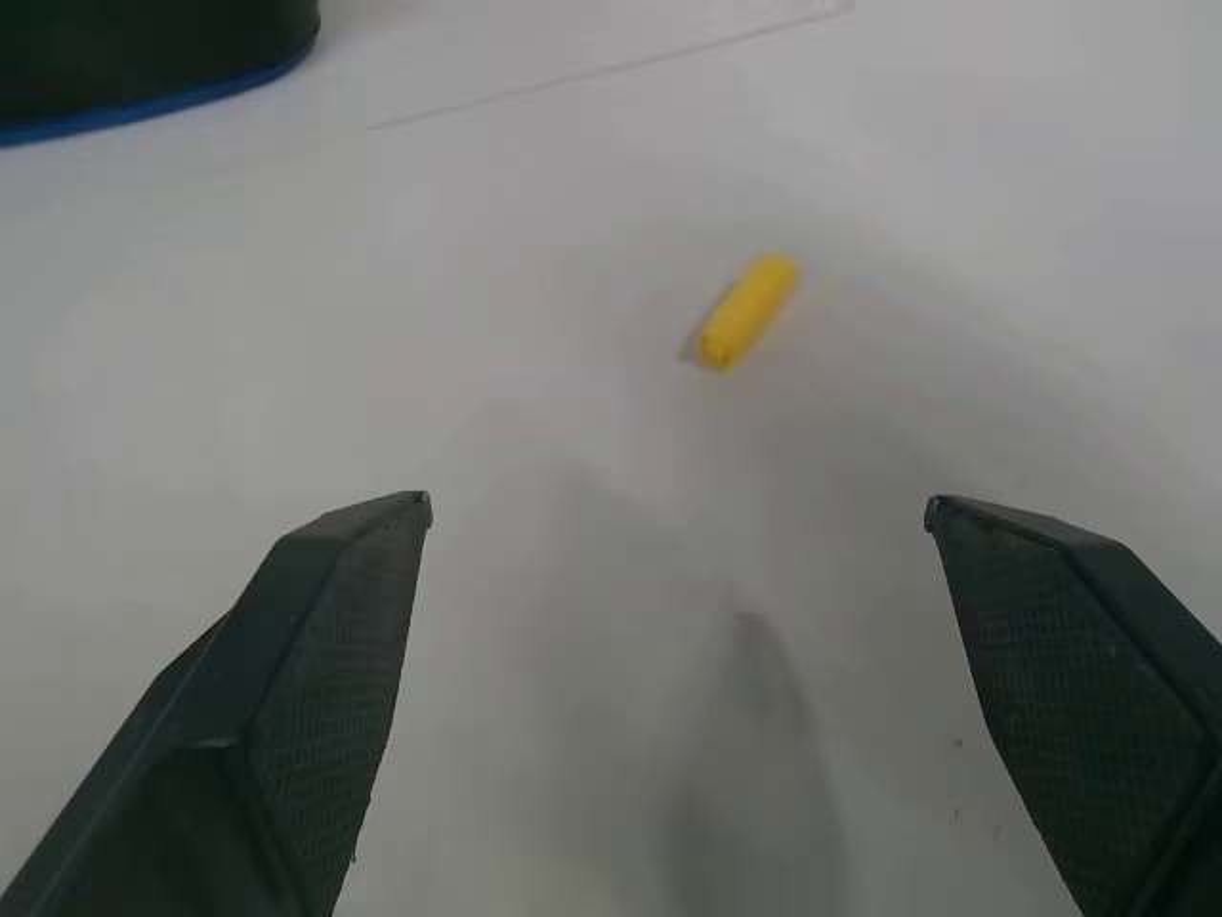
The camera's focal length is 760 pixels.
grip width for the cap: 0.5 inches
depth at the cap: 6.8 inches
